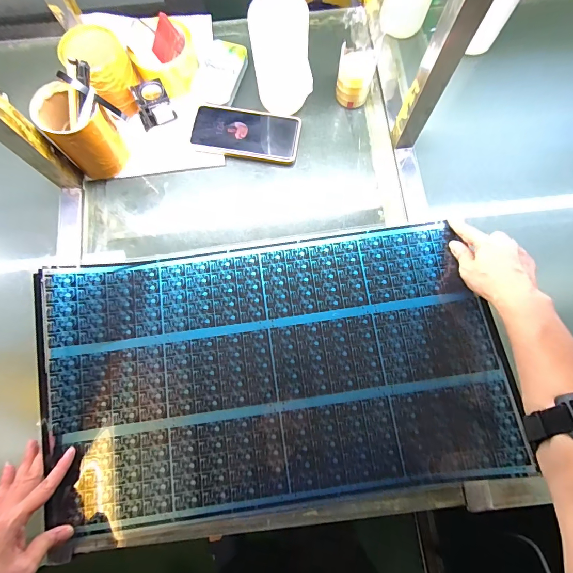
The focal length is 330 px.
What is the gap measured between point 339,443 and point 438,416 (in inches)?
5.02

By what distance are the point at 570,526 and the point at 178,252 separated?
19.33 inches

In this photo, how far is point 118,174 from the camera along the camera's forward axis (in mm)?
506

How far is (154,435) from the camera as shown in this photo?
420 millimetres

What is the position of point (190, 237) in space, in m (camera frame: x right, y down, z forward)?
(-0.140, -0.072, 0.484)

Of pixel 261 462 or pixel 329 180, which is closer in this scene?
pixel 261 462

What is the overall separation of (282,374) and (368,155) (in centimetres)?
35.3

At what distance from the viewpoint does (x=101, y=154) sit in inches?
18.12

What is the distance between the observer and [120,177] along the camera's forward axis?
0.51 m

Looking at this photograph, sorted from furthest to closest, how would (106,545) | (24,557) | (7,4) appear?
(7,4) > (106,545) > (24,557)

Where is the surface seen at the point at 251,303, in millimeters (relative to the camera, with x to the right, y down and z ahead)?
(-48, 24, 456)

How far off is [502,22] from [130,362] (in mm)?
743

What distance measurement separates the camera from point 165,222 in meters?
0.49

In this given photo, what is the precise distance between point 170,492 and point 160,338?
188 mm

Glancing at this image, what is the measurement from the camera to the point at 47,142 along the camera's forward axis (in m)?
0.43

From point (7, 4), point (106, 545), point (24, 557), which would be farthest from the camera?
point (7, 4)

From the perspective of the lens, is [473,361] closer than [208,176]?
Yes

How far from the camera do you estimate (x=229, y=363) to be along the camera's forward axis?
0.44m

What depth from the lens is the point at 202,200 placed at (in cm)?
49.6

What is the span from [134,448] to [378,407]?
1.019 ft

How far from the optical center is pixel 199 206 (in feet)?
1.62

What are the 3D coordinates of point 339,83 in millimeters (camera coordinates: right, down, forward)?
(81, -306, 502)

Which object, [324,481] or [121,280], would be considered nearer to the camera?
[324,481]
